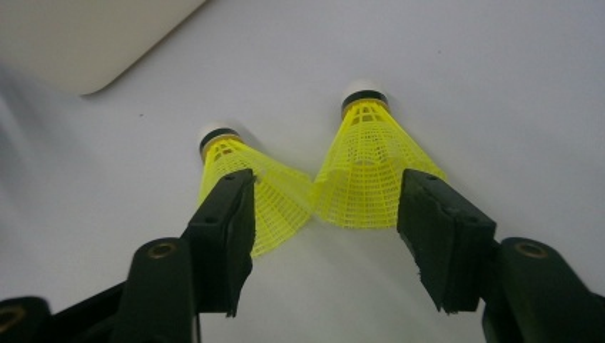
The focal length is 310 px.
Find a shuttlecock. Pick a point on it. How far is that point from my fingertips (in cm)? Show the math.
Where the fingertips would meet: pixel (326, 189), depth ≈ 11.2 cm
Shuttlecock: pixel (374, 150), depth ≈ 15.2 cm
Forward = object depth − fingertip depth = 15.2 − 11.2 = 4.0 cm
Right of the fingertips ≈ 2.7 cm
Down from the fingertips ≈ -1.7 cm
Straight-line distance = √(forward² + right² + down²) = √(4.0² + 2.7² + (-1.7)²) = 5.1 cm
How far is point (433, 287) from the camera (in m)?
0.08
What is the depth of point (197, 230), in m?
0.07
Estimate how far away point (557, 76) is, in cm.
18.2
